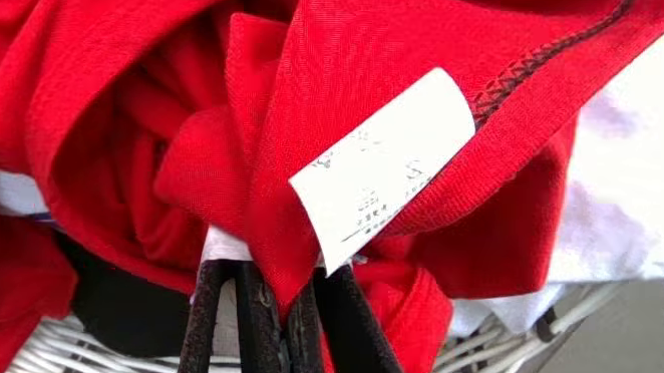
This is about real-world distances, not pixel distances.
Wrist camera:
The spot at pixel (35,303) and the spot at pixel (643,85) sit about 0.23 m from each other.
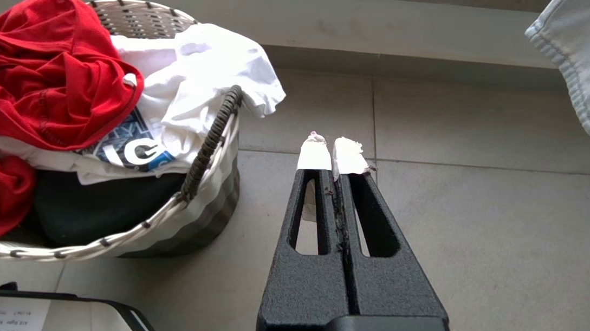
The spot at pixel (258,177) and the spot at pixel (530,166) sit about 0.61 m from each other.
